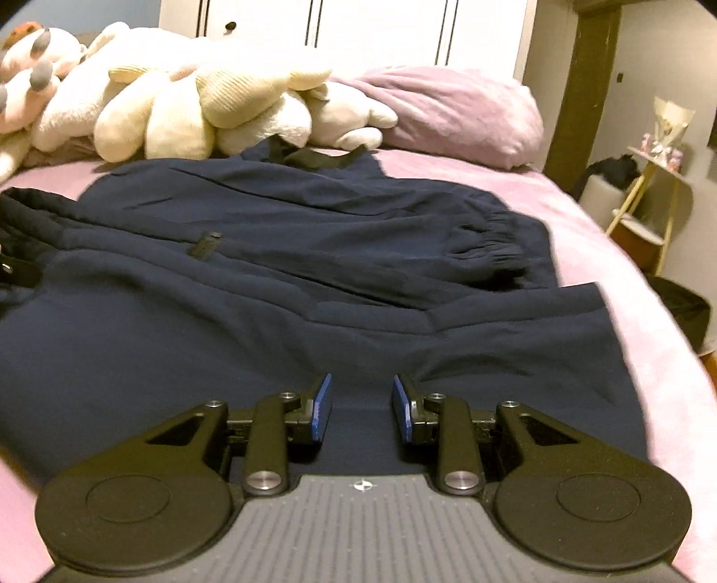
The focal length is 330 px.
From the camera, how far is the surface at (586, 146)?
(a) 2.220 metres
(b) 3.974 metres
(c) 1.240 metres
a
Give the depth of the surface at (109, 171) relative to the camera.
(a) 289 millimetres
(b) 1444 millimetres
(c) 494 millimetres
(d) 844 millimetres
c
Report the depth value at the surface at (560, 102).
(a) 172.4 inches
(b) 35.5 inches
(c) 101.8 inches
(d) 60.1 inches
c
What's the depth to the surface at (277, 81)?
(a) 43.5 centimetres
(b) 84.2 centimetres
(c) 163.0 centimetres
a
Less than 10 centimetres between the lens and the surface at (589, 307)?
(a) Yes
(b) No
b
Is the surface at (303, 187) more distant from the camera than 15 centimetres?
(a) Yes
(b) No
a
